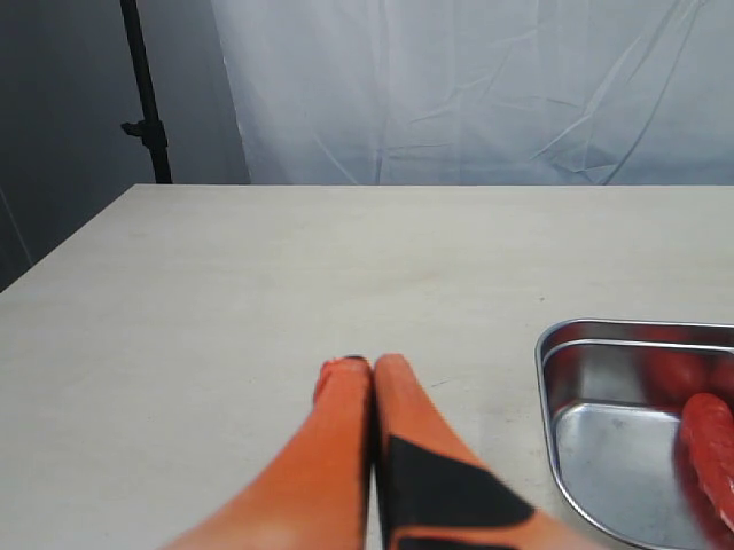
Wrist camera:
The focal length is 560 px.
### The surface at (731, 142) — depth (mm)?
It's about 674 millimetres away.

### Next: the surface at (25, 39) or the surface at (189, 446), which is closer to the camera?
Pretty sure it's the surface at (189, 446).

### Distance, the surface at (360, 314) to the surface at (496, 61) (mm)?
Around 374 millimetres, point to point.

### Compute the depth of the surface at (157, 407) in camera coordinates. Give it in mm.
395 millimetres or so.

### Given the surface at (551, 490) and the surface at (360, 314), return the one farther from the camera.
The surface at (360, 314) is further.

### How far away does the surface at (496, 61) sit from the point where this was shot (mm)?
Looks like 669 millimetres.

